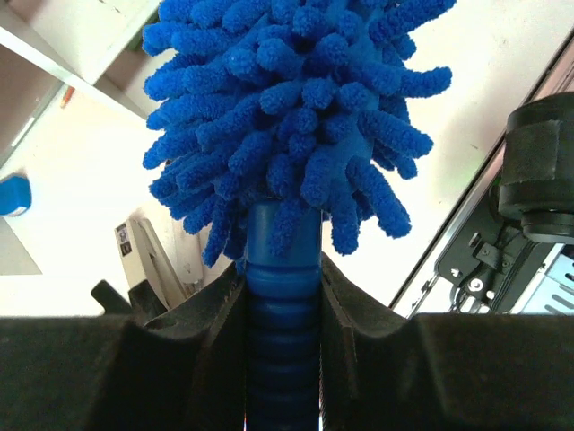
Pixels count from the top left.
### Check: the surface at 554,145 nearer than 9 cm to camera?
Nope

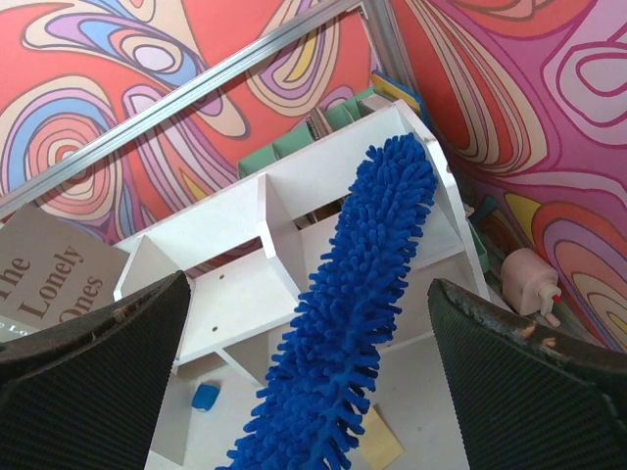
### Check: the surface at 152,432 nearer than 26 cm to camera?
Yep

